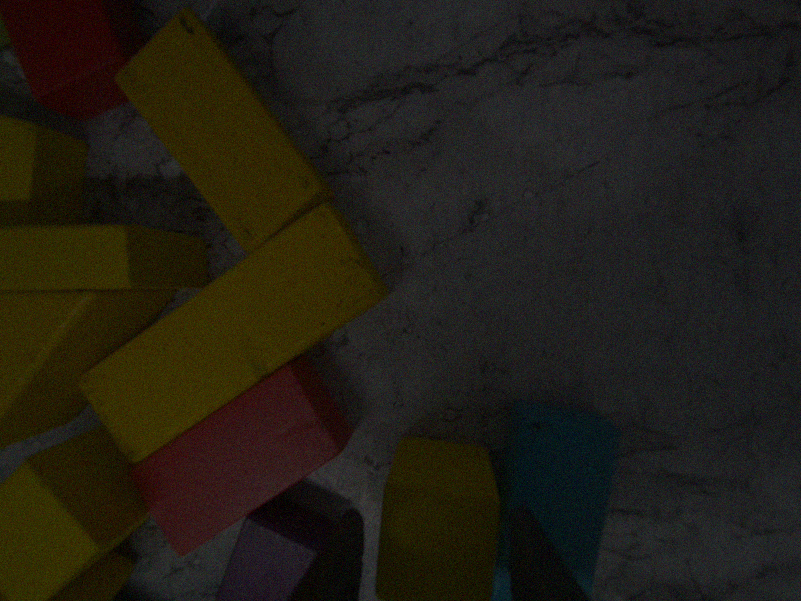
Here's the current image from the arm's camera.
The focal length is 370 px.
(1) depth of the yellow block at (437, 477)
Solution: 3.8 in.
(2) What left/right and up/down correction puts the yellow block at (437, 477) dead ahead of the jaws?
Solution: Left 0.0 in, then up 0.4 in.
